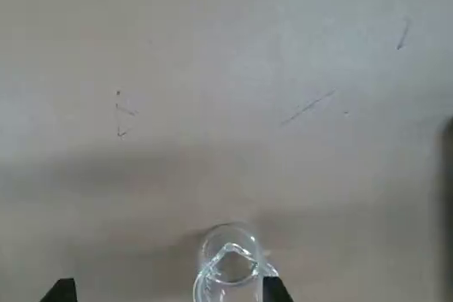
Right or left: which way to slide the gripper toward the cup seen at x=227, y=287? right
I want to point straight at the cup seen at x=227, y=287. In my camera view, up or down? down
What's the remaining forward stroke to the cup seen at x=227, y=287? 3.3 in
